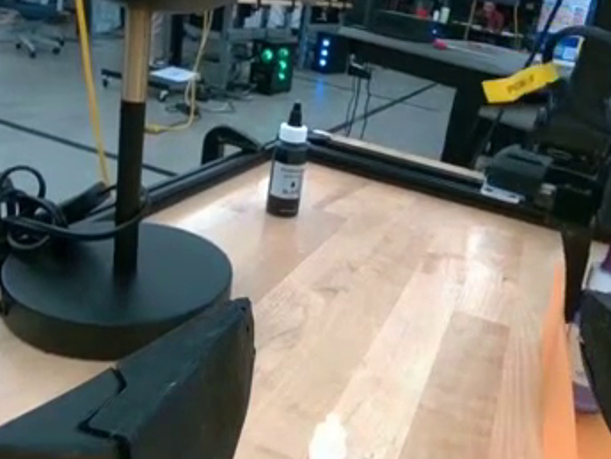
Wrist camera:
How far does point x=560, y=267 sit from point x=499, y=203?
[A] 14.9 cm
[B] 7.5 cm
A
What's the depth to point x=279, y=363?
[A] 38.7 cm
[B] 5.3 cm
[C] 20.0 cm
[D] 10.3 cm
A
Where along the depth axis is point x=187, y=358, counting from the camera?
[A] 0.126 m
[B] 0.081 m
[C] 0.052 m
B
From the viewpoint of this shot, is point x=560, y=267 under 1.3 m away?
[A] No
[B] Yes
B
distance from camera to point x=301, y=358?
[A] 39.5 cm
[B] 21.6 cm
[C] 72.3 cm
A
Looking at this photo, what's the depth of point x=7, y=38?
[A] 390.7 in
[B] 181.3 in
B
